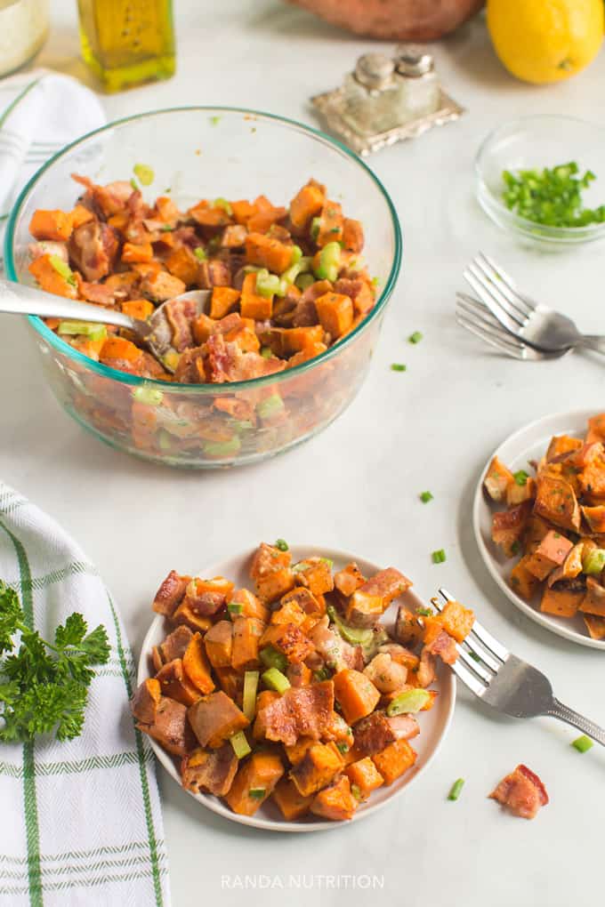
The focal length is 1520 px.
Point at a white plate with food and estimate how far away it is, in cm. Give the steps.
Pixel: (347, 703)
Endpoints: (138, 670), (446, 730)
Apparent size = sqrt((446 - 138)^2 + (730 - 670)^2) = 314 px
Real size: about 15.5 cm
Distance from the camera = focal length * real size / apparent size = 1520 * 15.5 / 314 = 75.0 cm
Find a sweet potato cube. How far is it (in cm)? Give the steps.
Pixel: (254, 782)
Endpoints: (234, 812), (274, 753)
Apparent size = sqrt((274 - 234)^2 + (812 - 753)^2) = 71 px
Real size: about 3.4 cm
Distance from the camera = focal length * real size / apparent size = 1520 * 3.4 / 71 = 72.8 cm
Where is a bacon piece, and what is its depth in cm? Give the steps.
Pixel: (298, 714)
Endpoints: (260, 731), (333, 696)
Apparent size = sqrt((333 - 260)^2 + (731 - 696)^2) = 81 px
Real size: about 3.9 cm
Distance from the camera = focal length * real size / apparent size = 1520 * 3.9 / 81 = 73.2 cm
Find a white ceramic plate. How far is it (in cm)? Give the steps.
Pixel: (425, 719)
Endpoints: (158, 616), (415, 779)
Apparent size = sqrt((415 - 158)^2 + (779 - 616)^2) = 304 px
Real size: about 15.4 cm
Distance from the camera = focal length * real size / apparent size = 1520 * 15.4 / 304 = 77.0 cm
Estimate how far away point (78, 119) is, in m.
1.076
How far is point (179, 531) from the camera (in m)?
0.875
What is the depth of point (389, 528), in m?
0.876
